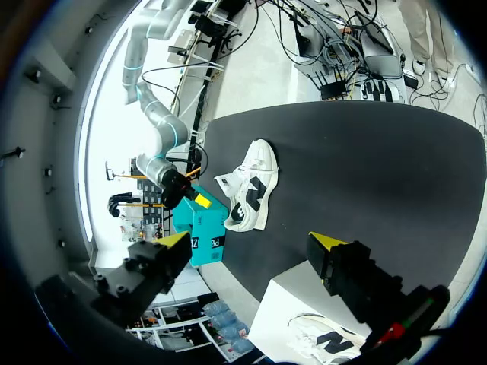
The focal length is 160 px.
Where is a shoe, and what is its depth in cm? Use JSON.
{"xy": [246, 185], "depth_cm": 44.5}
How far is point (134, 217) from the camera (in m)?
2.689
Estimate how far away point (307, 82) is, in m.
1.205
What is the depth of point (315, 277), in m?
0.279
